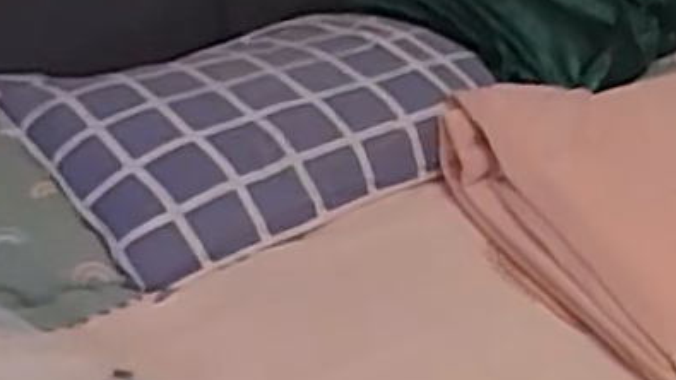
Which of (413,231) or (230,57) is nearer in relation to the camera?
(413,231)

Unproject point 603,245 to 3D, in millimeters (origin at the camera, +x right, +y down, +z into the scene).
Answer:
(287, 60, 1204)

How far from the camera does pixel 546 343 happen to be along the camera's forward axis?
1122mm

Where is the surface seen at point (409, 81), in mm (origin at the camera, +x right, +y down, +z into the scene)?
(90, -135, 1409)

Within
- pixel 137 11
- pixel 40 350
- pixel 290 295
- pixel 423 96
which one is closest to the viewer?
pixel 40 350

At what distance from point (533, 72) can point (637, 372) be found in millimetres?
483

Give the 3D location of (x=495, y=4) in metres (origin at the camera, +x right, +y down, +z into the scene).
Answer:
(0.210, -0.246, 1.508)

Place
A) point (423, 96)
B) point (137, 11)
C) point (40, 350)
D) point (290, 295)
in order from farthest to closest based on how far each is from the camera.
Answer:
point (137, 11), point (423, 96), point (290, 295), point (40, 350)

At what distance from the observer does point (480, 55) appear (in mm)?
1457

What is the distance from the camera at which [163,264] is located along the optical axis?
1.22m

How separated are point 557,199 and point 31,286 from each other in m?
0.57

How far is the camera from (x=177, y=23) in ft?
5.99

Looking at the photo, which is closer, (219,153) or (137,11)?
(219,153)

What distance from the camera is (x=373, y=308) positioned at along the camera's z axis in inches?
46.31

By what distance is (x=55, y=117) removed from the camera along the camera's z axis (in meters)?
1.34

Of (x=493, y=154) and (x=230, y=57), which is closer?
(x=493, y=154)

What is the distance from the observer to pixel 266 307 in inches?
46.65

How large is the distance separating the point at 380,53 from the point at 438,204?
9.34 inches

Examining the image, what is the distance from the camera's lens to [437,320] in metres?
1.16

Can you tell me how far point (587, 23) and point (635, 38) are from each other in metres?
0.09

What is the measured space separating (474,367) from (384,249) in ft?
0.66

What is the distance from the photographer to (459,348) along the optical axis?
112.4 cm

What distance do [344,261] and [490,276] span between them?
0.16 m
